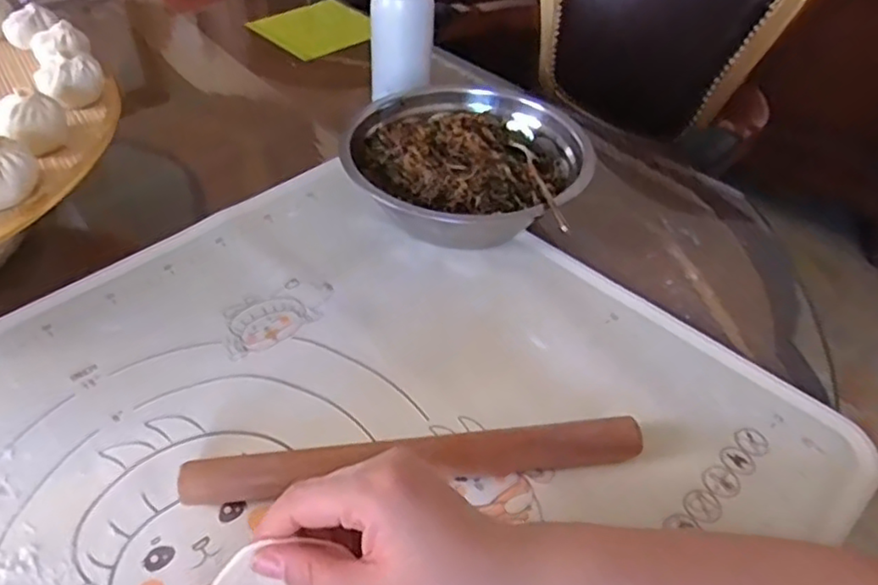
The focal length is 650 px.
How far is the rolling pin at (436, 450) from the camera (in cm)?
39.0
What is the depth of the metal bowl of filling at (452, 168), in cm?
57.8
